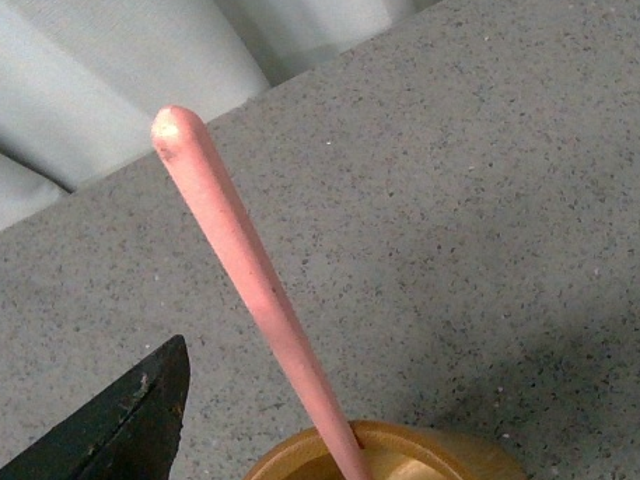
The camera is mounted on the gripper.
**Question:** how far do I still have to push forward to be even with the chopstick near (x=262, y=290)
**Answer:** I'd say 0.3 in.

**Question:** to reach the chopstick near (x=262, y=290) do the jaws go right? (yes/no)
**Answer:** no

